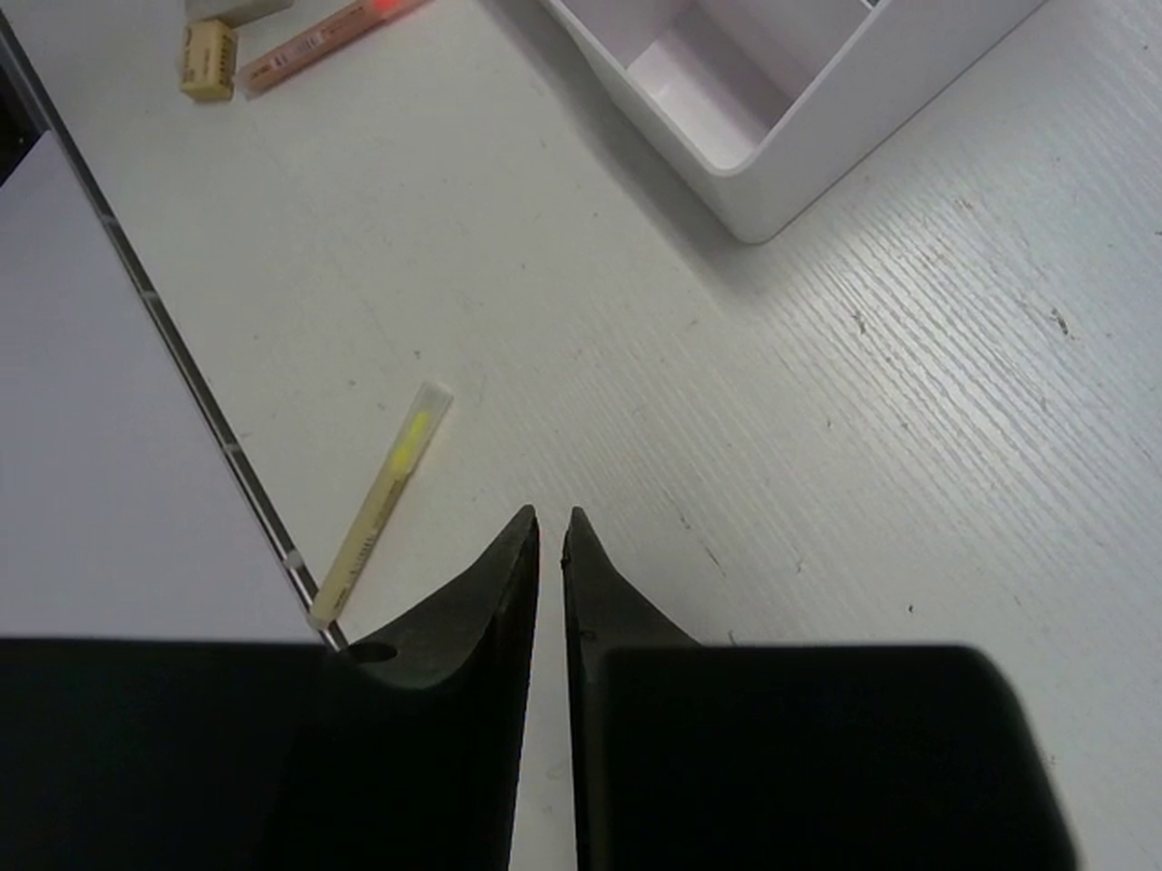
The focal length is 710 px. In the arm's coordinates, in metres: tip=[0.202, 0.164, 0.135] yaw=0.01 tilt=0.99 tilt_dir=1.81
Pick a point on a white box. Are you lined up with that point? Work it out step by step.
White box: pixel (765, 98)
Going straight down, the gripper lands at: (671, 512)
Gap right in the image ≈ 0.037 m
Gap up in the image ≈ 0.152 m
Image right, in the arm's axes = (cos(yaw), sin(yaw)) = (cos(0.01), sin(0.01)) = (1.000, 0.010)
Image up, in the arm's axes = (-sin(yaw), cos(yaw)) = (-0.010, 1.000)
Move = gap right × image right + gap up × image up = 0.037 × (1.000, 0.010) + 0.152 × (-0.010, 1.000) = (0.035, 0.152) m
Target = tip + move = (0.202, 0.164) + (0.035, 0.152) = (0.237, 0.316) m
Length of the move = √(0.035² + 0.152²) = 0.156 m
Lined up (within 0.02 m)? 0.156 ≥ 0.02, so no
